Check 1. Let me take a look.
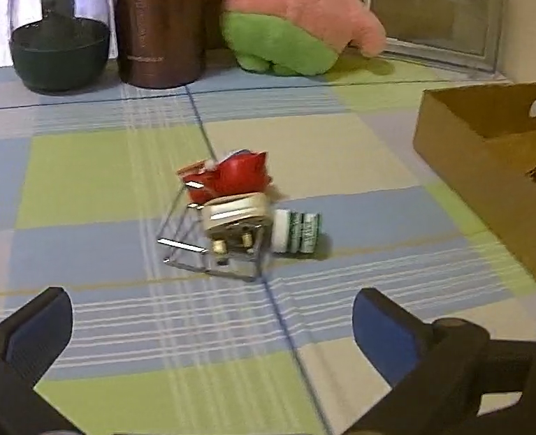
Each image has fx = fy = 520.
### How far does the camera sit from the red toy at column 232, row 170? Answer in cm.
39.8cm or so.

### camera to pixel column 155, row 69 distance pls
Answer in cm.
Roughly 57.5cm.

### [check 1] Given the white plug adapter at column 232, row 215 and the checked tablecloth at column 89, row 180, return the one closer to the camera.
That would be the white plug adapter.

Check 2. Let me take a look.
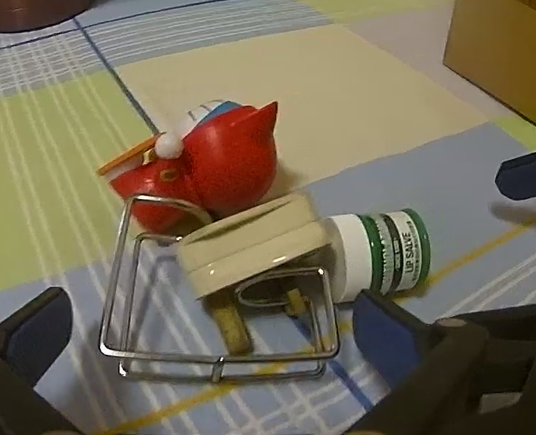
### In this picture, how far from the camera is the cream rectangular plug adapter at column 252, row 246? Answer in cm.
The depth is 15.9cm.

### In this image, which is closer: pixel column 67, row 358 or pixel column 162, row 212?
Pixel column 67, row 358 is closest.

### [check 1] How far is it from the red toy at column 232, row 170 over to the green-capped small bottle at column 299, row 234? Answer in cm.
Approximately 7.6cm.

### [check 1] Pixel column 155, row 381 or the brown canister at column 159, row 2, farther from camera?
The brown canister at column 159, row 2 is further.

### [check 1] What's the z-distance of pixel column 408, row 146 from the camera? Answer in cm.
I'd say 52.0cm.

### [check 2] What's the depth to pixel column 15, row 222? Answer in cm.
The camera is 20.3cm from pixel column 15, row 222.

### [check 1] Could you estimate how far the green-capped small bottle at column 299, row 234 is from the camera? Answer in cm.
36.6cm or so.

